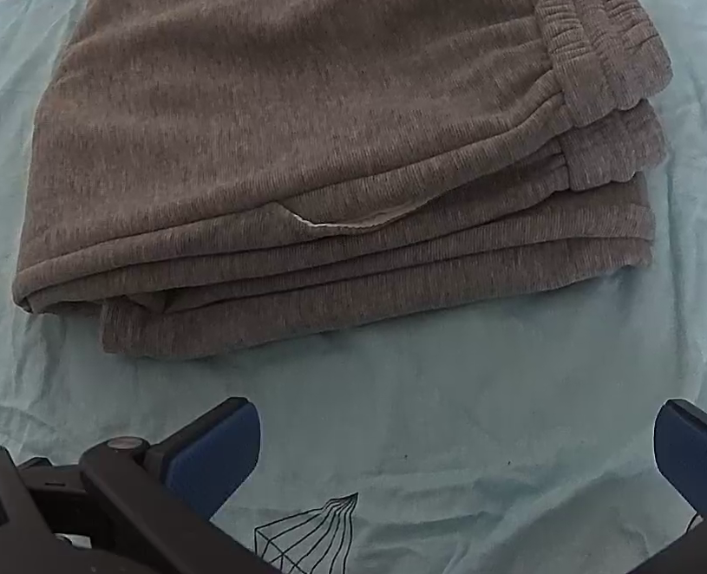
- What is the distance between the surface at (422,237) and the surface at (591,307), measured point to point?
- 8.7 centimetres
- Please give distance of the surface at (377,511) from the surface at (297,18).
- 24.2 centimetres
- What's the depth of the surface at (377,511) in this frame?
- 27.2 centimetres
- camera to the surface at (503,483) distance pls
- 26.3 centimetres
- Tell me how far into the scene the surface at (198,184) sits, measured from the camera.
- 28.8 centimetres
- Between the surface at (387,163) and the surface at (503,483), what's the distance?
- 14.4 centimetres
- Tell me how far into the scene the surface at (591,307) sits, measured from the camera.
- 28.8 centimetres
